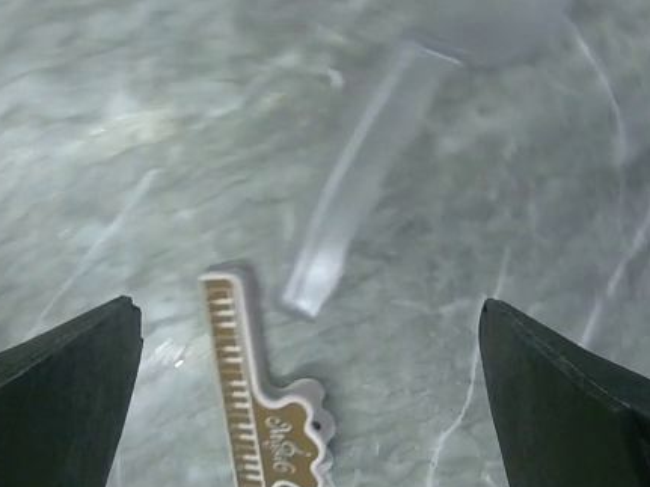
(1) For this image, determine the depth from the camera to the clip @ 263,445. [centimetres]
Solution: 25.4cm
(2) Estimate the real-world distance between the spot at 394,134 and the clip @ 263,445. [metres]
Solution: 0.142m
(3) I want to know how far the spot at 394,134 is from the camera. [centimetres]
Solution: 24.1cm
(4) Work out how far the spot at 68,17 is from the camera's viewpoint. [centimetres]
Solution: 23.4cm
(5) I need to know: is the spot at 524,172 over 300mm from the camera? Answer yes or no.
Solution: no
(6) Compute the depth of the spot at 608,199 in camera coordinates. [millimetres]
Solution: 245mm
